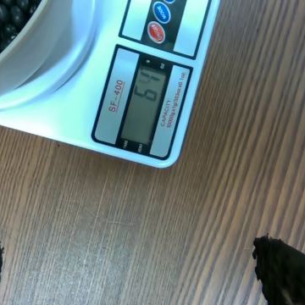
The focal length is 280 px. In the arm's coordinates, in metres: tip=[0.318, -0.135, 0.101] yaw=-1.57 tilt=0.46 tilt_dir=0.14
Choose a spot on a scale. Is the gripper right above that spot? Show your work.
Scale: pixel (148, 101)
Where the gripper would land: (144, 198)
Gap right in the picture ~ 0.002 m
Gap up in the picture ~ 0.070 m
Picture right, in the arm's axes = (cos(yaw), sin(yaw)) = (cos(-1.57), sin(-1.57)) = (0.001, -1.000)
Picture up, in the arm's axes = (-sin(yaw), cos(yaw)) = (1.000, 0.001)
Move = gap right * picture right + gap up * picture up = 0.002 * (0.001, -1.000) + 0.070 * (1.000, 0.001) = (0.070, -0.002) m
Target = tip + move = (0.318, -0.135) + (0.070, -0.002) = (0.388, -0.137) m
Length of the move = sqrt(0.070**2 + (-0.002)**2) = 0.070 m
Lined up (within 0.02 m)? 0.070 >= 0.02, so no
